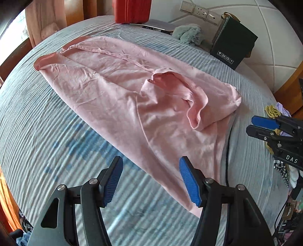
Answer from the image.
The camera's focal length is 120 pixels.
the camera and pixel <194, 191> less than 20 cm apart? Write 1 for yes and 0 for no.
1
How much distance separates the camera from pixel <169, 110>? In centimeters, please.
15.6 cm
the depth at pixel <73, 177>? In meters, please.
0.116 m
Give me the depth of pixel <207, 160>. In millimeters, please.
140 mm
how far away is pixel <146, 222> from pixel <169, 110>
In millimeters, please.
146 mm
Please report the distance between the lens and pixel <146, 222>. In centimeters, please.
10.5 cm
